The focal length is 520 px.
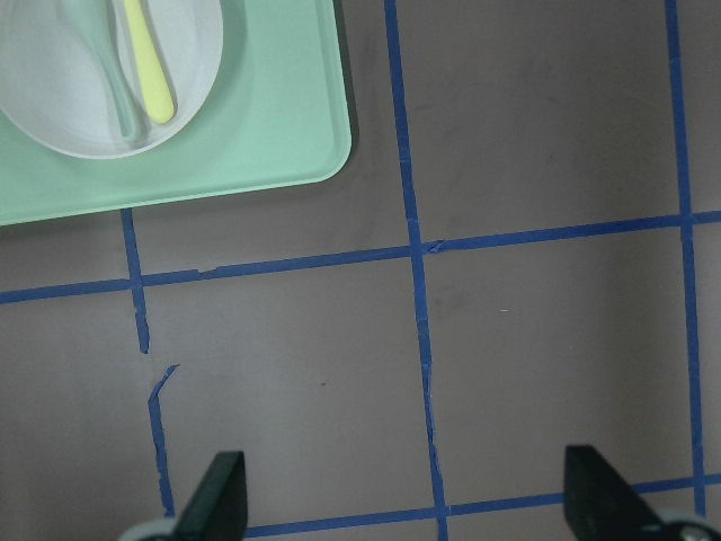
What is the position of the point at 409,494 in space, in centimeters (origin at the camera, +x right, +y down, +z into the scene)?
(4.3, 20.1, 47.4)

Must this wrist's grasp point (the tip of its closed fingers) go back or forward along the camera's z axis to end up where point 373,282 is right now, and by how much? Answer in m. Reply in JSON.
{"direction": "forward", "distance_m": 0.293}

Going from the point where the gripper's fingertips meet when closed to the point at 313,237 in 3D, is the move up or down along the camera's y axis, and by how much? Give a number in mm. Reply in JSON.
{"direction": "up", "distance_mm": 88}

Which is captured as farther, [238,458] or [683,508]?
[683,508]

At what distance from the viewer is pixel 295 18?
0.427 metres

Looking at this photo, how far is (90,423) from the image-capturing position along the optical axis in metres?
0.463

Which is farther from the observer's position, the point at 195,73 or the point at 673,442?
the point at 673,442

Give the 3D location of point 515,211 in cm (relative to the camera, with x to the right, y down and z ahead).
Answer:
(13.2, -5.2, 44.8)

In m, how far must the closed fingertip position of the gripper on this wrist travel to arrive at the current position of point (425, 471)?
0.337

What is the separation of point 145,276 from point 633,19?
1.524ft

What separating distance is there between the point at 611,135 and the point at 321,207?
9.96 inches

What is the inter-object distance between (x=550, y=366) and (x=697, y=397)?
138 millimetres

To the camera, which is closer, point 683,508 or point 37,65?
point 37,65

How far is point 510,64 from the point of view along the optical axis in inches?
17.15

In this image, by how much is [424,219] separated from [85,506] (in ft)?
1.307

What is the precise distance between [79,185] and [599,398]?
1.601 ft

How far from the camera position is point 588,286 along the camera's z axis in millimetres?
456

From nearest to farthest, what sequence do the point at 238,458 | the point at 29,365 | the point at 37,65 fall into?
the point at 238,458, the point at 37,65, the point at 29,365

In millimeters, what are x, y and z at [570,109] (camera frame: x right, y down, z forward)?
(176, -137, 440)

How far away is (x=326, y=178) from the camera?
0.433 metres

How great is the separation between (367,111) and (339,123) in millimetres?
26

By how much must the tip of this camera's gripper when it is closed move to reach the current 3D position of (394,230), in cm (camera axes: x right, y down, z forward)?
(1.6, -9.4, 28.8)

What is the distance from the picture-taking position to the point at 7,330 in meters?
0.453

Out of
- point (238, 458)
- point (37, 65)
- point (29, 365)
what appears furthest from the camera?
point (29, 365)

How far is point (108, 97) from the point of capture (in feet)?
1.413

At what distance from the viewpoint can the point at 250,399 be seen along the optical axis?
1.517 ft

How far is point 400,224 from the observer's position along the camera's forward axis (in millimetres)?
448
